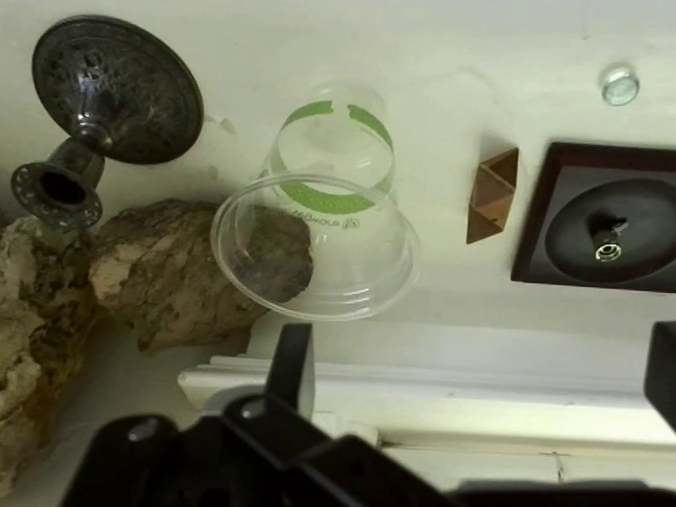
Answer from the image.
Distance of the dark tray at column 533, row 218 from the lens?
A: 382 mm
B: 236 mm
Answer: A: 382 mm
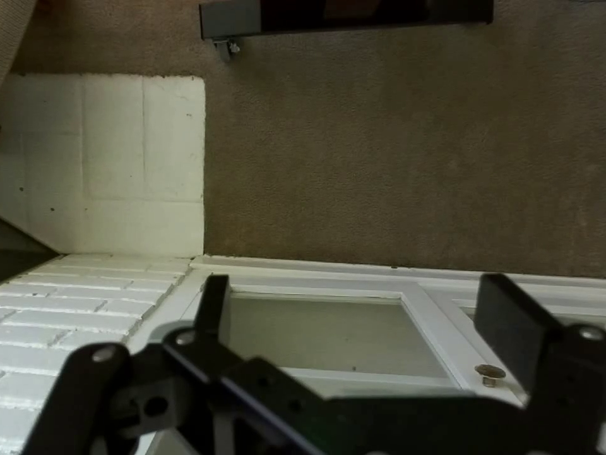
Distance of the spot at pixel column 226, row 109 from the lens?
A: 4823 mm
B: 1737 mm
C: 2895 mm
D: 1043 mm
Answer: D: 1043 mm
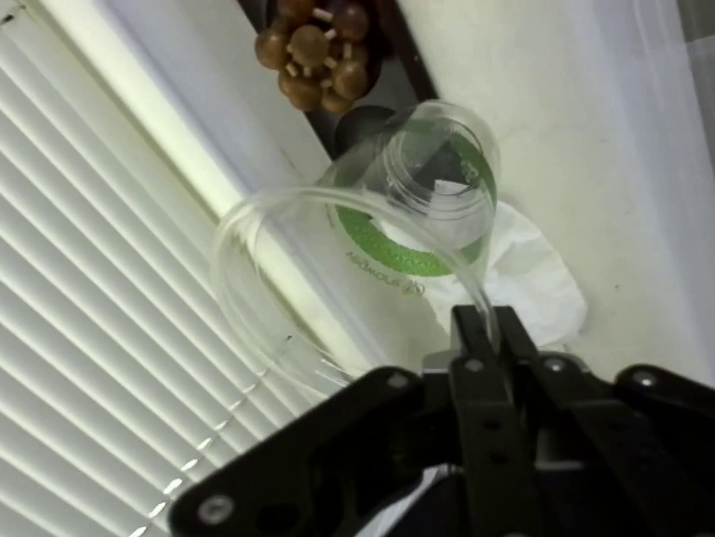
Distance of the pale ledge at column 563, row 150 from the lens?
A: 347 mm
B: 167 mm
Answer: A: 347 mm
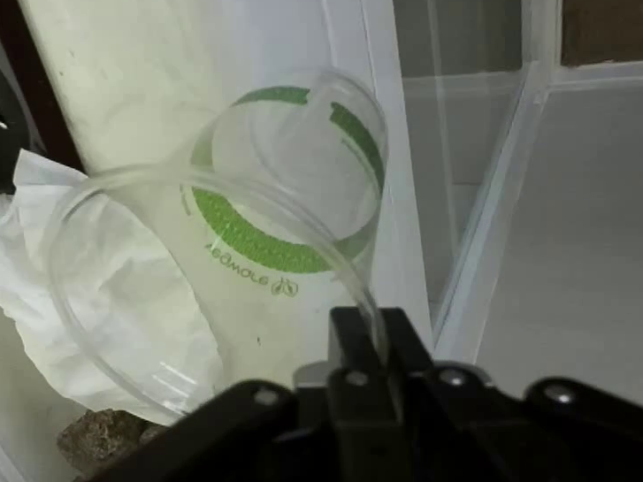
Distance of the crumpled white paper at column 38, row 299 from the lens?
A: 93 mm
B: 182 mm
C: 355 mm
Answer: C: 355 mm
